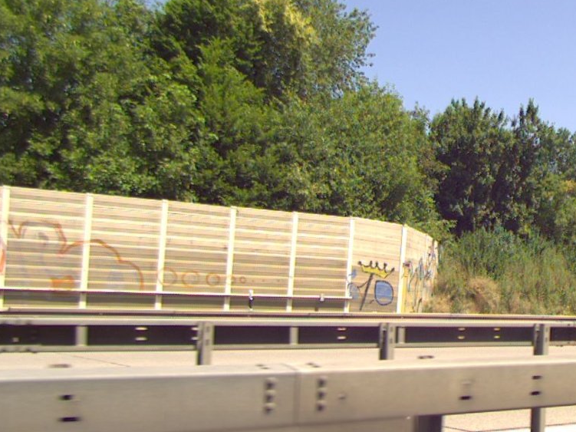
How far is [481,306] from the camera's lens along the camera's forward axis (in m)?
30.0

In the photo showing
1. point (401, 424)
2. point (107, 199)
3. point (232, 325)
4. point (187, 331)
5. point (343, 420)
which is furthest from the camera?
point (107, 199)

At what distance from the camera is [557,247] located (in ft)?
114

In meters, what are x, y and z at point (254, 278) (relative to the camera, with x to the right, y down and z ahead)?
(-0.97, 1.83, 23.58)

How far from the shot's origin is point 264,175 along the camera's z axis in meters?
26.6

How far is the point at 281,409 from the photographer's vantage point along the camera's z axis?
2.41 m

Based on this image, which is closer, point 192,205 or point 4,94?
point 192,205

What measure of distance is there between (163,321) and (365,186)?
2497 centimetres

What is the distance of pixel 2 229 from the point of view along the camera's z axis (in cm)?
2135

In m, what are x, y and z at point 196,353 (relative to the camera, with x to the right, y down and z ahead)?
(-0.53, 0.79, 4.64)

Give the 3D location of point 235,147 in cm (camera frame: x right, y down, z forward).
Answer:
(-168, -218, 2657)

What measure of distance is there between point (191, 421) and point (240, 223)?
69.9ft

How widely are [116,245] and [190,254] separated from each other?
2059 millimetres

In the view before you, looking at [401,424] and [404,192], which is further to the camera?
[404,192]

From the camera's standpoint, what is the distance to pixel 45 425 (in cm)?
221

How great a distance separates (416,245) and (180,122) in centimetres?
957

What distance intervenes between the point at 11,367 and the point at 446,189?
113 ft

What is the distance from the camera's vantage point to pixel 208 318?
15.5ft

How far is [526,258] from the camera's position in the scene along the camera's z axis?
33563 mm

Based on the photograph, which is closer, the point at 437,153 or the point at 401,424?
the point at 401,424

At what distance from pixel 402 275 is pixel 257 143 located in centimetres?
676

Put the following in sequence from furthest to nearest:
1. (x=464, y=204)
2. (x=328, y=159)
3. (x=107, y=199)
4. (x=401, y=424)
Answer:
(x=464, y=204), (x=328, y=159), (x=107, y=199), (x=401, y=424)

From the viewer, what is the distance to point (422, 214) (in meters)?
32.9
